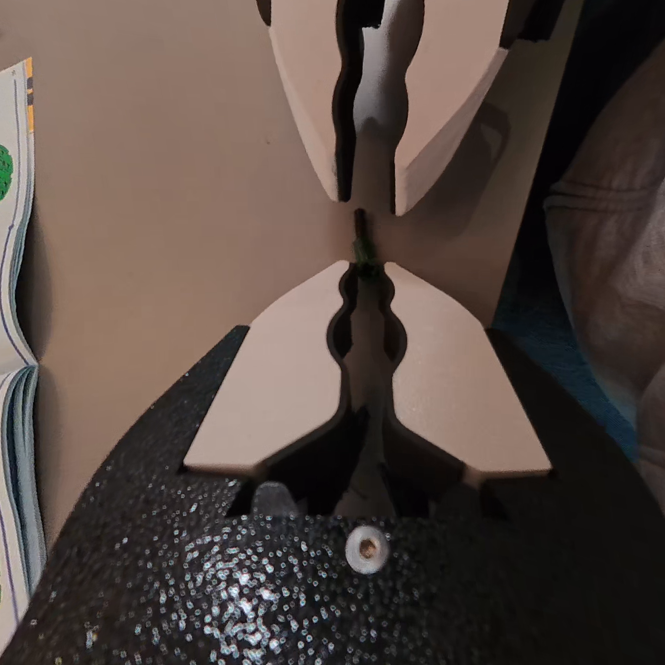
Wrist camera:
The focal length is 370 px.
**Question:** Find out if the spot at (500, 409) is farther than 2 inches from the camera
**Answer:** Yes

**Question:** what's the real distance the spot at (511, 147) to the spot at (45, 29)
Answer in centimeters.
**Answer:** Roughly 29.2 centimeters.

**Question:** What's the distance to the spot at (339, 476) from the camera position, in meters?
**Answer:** Estimated at 0.140 meters.

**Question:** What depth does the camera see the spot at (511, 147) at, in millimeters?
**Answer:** Around 136 millimeters.

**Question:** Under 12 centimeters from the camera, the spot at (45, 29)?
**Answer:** No

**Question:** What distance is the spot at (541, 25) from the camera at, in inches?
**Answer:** It's 4.2 inches away.

